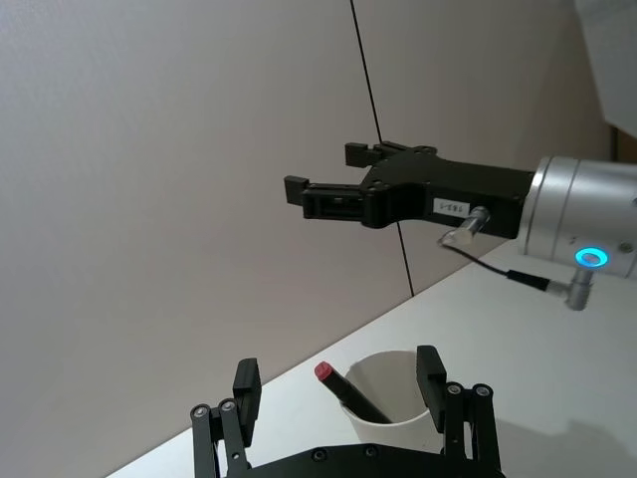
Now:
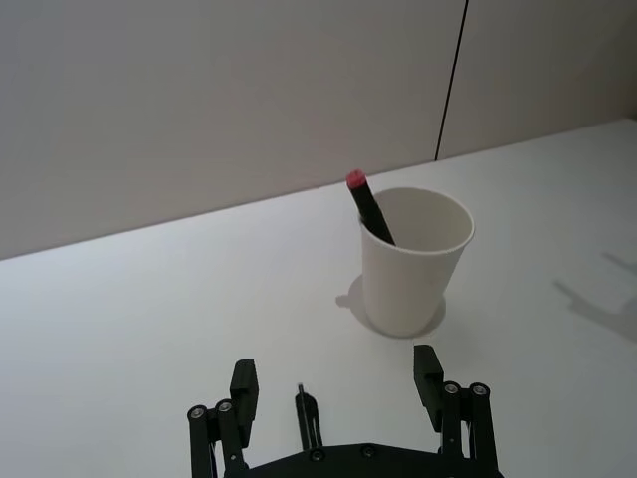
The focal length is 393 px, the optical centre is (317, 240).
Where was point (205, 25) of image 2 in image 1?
[177, 229]
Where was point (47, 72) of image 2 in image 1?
[53, 307]
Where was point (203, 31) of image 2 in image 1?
[177, 234]
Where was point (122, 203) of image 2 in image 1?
[135, 399]
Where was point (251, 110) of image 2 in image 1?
[233, 281]
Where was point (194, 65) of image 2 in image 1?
[175, 262]
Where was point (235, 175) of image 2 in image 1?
[233, 341]
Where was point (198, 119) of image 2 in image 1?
[188, 304]
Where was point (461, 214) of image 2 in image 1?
hidden
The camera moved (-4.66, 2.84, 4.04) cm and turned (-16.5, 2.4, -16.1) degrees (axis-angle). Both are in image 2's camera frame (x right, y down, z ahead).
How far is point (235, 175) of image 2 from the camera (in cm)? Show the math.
Match in image 1: (233, 341)
Lens distortion: small
With the camera's turn undone = (233, 341) rotated by (16.5, -2.4, 16.1) degrees = (209, 199)
Parallax in x = 209 - 235 = -26 px
Pixels from centre = 209 - 317 = -108 px
Depth = (focal length * move right - pixels from centre * move ahead) / parallax = (393 * (-4.66) - (-108) * 4.04) / (-26) = (-1831.38 - (-436.32)) / (-26) = -1395.06 / (-26) = 53.7 cm
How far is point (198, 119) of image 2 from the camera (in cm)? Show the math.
Match in image 1: (188, 304)
Lens distortion: small
With the camera's turn undone = (188, 304) rotated by (16.5, -2.4, 16.1) degrees = (171, 150)
Parallax in y = 150 - 119 = 31 px
Pixels from centre = 150 - 240 = -90 px
Depth = (focal length * move down - pixels from centre * move ahead) / parallax = (393 * 2.84 - (-90) * 4.04) / 31 = (1116.12 - (-363.6)) / 31 = 1479.72 / 31 = 47.7 cm
